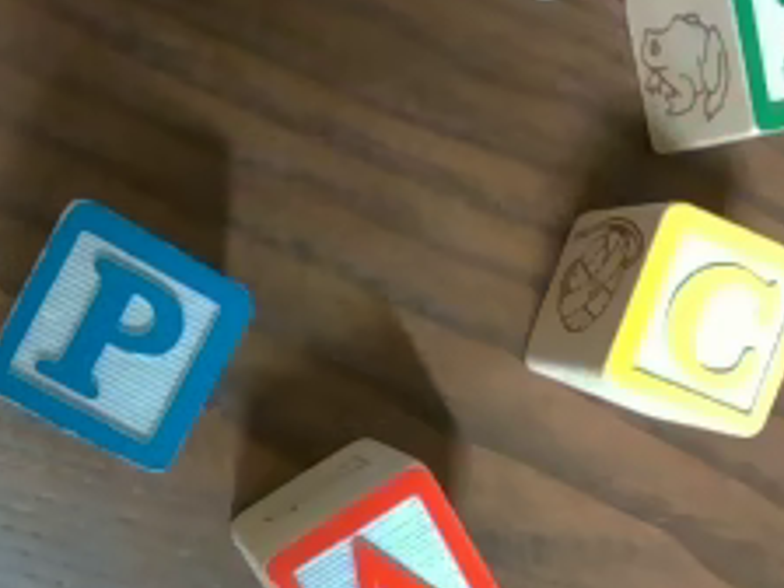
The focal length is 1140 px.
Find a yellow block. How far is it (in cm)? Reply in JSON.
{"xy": [722, 295], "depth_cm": 17.6}
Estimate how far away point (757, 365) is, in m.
0.179
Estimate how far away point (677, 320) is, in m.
0.175
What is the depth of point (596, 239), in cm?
19.1
